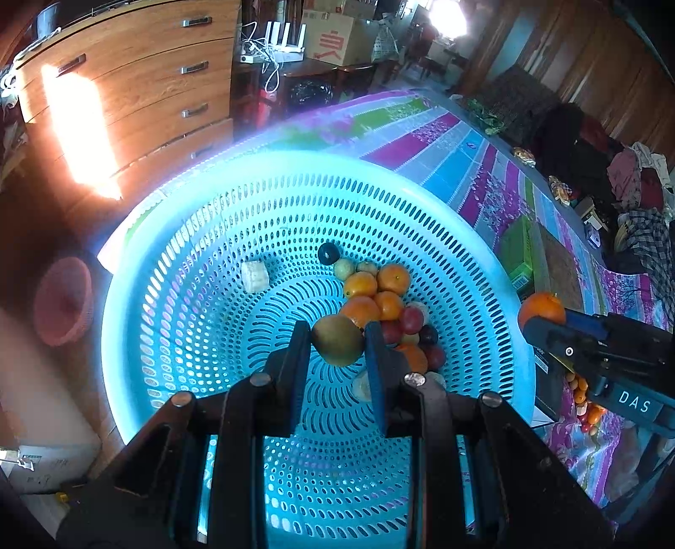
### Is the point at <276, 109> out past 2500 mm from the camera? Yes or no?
No

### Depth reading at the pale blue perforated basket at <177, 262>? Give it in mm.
171 mm

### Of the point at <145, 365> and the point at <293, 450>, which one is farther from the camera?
The point at <293, 450>

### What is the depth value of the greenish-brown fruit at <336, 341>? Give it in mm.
112 mm

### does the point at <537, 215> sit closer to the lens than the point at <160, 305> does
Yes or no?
No

